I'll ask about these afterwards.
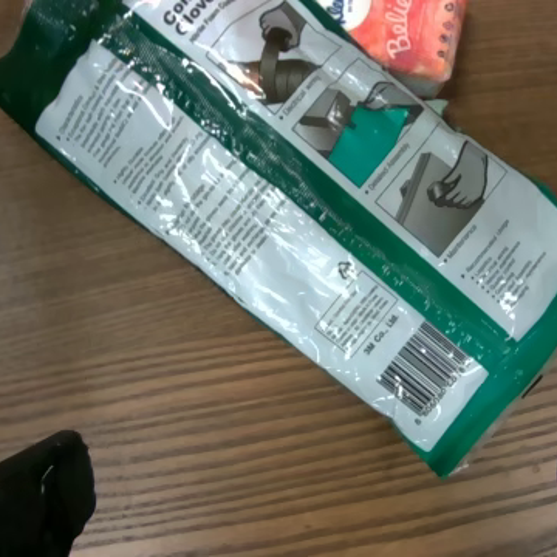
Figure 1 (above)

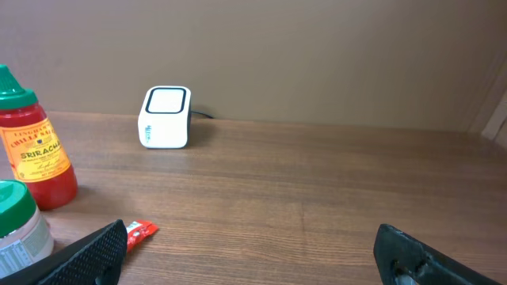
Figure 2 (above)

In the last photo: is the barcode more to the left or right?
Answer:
left
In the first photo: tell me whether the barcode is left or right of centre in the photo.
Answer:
right
